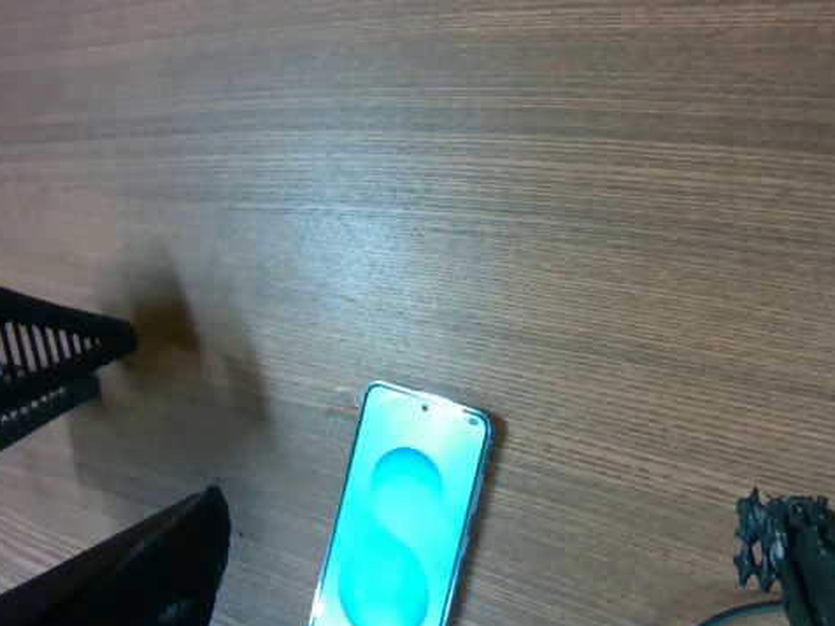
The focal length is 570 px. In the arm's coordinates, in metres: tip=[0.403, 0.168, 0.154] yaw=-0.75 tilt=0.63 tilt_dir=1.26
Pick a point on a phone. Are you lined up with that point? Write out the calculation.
Phone: at (425, 437)
Going straight down, the gripper lands at: (615, 440)
Gap right in the picture ≈ -0.090 m
Gap up in the picture ≈ 0.000 m
Picture right, in the arm's axes = (cos(yaw), sin(yaw)) = (cos(-0.75), sin(-0.75)) = (0.732, -0.682)
Picture up, in the arm's axes = (-sin(yaw), cos(yaw)) = (0.682, 0.732)
Move = gap right × picture right + gap up × picture up = -0.090 × (0.732, -0.682) + 0.000 × (0.682, 0.732) = (-0.066, 0.061) m
Goal = tip + move = (0.403, 0.168) + (-0.066, 0.061) = (0.337, 0.229) m
Distance to move = √((-0.066)² + 0.061²) = 0.090 m
Lined up (within 0.02 m)? 0.090 ≥ 0.02, so no
